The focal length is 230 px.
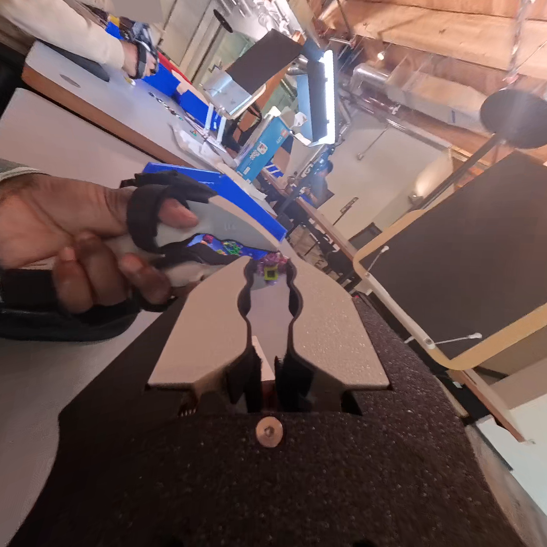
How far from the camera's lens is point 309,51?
76.4cm

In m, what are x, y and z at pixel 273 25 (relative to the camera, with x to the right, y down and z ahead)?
(-0.008, -4.579, 4.242)

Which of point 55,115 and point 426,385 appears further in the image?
point 55,115

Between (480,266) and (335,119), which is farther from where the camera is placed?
(335,119)

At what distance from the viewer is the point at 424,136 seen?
4306 mm

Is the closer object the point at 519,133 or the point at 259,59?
the point at 259,59

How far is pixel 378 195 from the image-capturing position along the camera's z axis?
15.800 ft

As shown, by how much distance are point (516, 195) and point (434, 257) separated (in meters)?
0.22

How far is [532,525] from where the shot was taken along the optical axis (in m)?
2.40

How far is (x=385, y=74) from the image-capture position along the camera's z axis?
350.1cm

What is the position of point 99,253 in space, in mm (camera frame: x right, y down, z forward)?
(-111, -13, 146)

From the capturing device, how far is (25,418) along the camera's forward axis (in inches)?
5.96

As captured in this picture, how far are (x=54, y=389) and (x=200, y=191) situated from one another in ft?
0.60

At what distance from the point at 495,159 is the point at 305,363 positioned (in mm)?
4838

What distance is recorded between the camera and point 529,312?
43.7 cm

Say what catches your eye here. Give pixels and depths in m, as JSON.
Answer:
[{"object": "blue parts bin", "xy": [237, 189], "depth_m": 0.566}]

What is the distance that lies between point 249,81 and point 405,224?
1015 mm

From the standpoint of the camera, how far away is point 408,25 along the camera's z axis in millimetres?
3114
